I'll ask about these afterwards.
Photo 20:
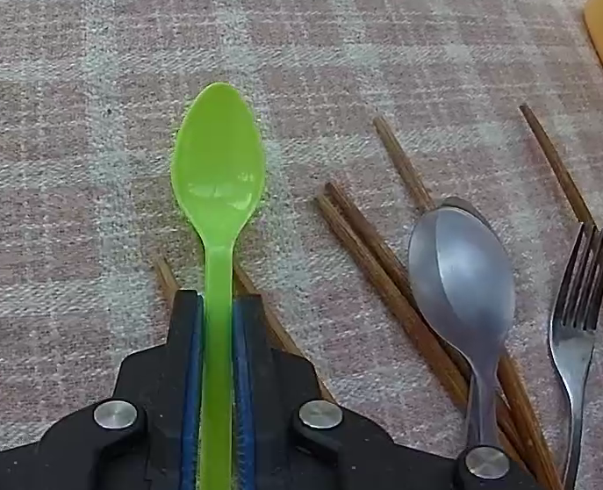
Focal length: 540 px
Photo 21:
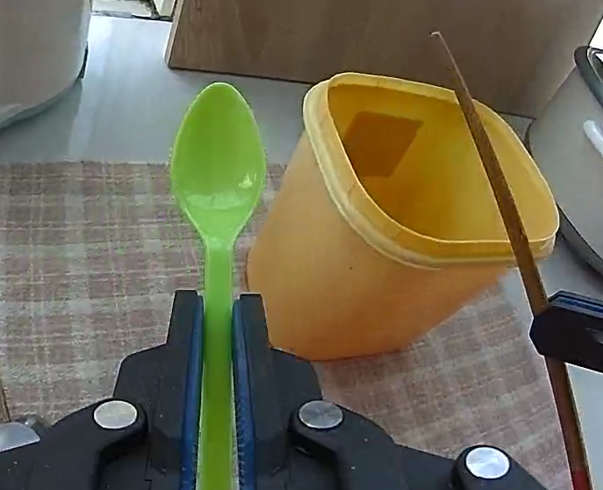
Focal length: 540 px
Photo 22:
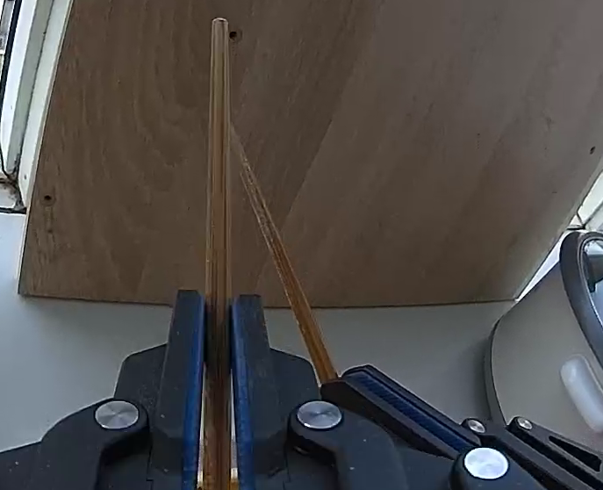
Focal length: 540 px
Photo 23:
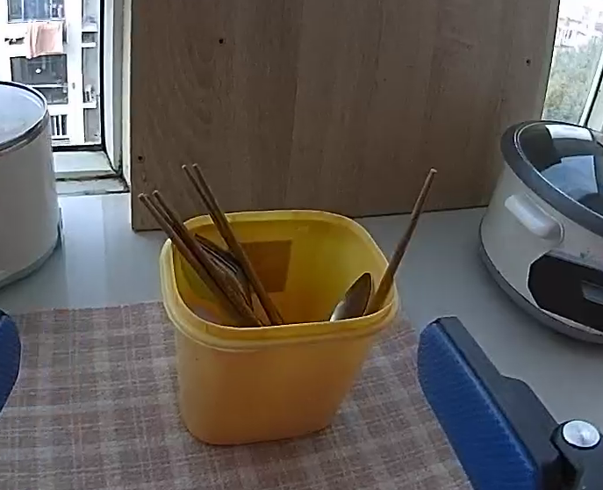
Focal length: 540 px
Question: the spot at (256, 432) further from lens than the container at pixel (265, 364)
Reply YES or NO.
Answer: YES.

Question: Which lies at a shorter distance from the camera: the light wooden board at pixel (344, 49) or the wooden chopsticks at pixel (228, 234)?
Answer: wooden chopsticks

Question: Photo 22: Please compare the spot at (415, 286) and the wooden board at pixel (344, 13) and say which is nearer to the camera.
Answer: wooden board at pixel (344, 13)

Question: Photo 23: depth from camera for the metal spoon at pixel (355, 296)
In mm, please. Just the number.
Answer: 375

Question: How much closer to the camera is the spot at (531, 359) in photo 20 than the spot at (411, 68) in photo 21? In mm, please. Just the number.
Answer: 367

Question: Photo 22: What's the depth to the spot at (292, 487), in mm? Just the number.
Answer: 74

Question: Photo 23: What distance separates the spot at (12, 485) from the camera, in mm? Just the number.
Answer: 309

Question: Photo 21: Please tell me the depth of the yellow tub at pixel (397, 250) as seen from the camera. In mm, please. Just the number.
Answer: 218

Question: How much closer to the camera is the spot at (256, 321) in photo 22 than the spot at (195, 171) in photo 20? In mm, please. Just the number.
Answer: 27

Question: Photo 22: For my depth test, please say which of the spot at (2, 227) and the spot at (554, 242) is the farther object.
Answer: spot at (554, 242)

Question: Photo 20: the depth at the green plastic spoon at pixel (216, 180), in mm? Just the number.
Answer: 136

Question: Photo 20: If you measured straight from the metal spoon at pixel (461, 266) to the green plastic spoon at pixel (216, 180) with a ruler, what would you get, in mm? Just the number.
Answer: 81

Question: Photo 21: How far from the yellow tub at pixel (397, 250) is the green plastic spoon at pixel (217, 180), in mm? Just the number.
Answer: 103

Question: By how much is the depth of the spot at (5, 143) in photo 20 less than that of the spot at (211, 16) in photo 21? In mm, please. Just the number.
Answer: 273

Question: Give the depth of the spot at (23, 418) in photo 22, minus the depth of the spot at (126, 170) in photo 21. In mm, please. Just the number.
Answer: -76

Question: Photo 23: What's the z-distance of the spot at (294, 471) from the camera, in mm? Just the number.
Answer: 373

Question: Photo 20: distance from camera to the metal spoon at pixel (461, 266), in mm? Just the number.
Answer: 165

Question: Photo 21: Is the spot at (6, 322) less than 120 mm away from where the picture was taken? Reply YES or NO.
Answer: NO.

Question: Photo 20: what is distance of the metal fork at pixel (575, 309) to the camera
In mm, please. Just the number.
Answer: 188

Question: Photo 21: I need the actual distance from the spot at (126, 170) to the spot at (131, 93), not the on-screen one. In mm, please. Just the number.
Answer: 89

